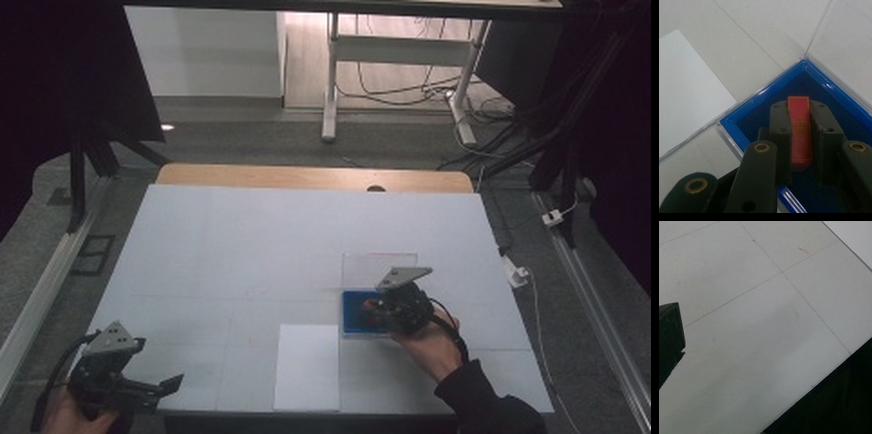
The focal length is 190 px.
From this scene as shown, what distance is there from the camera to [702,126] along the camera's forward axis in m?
0.149

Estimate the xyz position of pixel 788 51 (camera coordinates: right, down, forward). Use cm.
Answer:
(2.1, -5.0, 17.6)

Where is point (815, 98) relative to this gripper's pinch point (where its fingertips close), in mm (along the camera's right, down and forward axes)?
(19, -14, 26)

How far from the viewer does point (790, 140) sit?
0.077 metres

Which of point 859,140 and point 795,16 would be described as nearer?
point 859,140

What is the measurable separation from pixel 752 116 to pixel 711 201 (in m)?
0.083

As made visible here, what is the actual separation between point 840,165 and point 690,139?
0.372 feet

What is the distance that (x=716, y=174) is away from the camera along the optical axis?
136 millimetres

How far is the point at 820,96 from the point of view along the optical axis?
13.8cm

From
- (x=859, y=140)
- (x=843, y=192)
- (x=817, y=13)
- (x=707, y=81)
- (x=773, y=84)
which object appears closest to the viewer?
(x=843, y=192)

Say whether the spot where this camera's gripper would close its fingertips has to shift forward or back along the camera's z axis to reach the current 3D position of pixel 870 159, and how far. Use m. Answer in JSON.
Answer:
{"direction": "back", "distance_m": 0.050}

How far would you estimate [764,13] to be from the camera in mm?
199

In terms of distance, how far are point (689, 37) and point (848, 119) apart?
163mm

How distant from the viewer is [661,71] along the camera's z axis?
17.5 centimetres

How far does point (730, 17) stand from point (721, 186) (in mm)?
181

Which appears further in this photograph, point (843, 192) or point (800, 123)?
point (800, 123)

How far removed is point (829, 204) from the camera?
109 millimetres

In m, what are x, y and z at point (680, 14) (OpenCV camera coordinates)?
(-0.087, -0.095, 0.206)

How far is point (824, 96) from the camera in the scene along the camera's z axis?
0.453ft

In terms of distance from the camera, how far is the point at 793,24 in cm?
19.0

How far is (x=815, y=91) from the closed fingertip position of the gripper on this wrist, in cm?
4.0

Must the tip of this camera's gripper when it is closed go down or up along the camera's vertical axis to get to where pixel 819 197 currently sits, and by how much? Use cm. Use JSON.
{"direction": "down", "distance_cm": 4.5}

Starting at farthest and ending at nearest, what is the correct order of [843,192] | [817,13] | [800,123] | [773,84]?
[817,13]
[773,84]
[800,123]
[843,192]

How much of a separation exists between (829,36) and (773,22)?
0.057m

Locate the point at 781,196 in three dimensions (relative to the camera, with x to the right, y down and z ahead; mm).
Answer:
(9, 53, 113)

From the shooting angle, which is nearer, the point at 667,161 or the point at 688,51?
the point at 667,161

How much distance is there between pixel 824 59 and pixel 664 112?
14.1 centimetres
